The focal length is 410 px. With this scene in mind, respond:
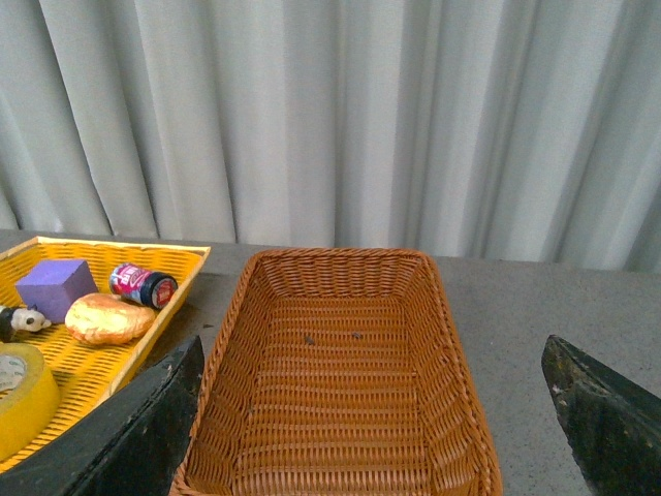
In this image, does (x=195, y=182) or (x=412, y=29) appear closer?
(x=412, y=29)

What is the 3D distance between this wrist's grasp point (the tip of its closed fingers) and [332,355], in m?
0.374

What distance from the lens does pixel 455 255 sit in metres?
0.692

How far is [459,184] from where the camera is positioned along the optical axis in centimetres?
63.5

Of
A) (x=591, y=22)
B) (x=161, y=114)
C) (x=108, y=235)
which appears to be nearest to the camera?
(x=591, y=22)

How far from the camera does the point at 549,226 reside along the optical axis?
63.8 cm

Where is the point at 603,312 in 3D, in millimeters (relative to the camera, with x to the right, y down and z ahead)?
(370, 81, 554)

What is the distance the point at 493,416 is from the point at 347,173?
405 mm

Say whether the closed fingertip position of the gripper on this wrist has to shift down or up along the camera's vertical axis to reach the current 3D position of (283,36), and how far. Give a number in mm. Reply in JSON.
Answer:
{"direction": "up", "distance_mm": 302}

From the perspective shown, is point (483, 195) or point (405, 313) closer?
point (405, 313)

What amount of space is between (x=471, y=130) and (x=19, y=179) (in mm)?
753

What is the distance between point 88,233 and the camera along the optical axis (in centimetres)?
73.6

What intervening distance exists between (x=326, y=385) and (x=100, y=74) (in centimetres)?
52.3

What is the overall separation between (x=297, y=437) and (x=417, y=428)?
4.39 inches

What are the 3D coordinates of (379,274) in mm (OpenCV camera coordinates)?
(66, 29, 559)

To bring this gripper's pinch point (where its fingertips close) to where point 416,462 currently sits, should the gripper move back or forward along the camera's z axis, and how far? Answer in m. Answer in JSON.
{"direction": "forward", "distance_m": 0.253}

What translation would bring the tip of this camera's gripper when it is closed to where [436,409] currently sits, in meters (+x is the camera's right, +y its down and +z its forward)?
(0.090, 0.123, 0.279)

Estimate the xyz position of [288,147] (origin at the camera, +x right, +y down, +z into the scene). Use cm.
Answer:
(-6.3, -15.6, 60.7)

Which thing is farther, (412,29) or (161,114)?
(161,114)

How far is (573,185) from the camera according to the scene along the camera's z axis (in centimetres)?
61.4

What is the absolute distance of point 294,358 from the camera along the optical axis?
0.459 meters

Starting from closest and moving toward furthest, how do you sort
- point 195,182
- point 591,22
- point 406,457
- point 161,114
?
point 406,457 → point 591,22 → point 161,114 → point 195,182

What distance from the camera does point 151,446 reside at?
0.259 feet

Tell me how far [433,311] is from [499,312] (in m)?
0.145

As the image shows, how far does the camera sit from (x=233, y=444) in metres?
0.359

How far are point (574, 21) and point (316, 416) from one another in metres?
0.562

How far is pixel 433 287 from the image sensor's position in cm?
48.5
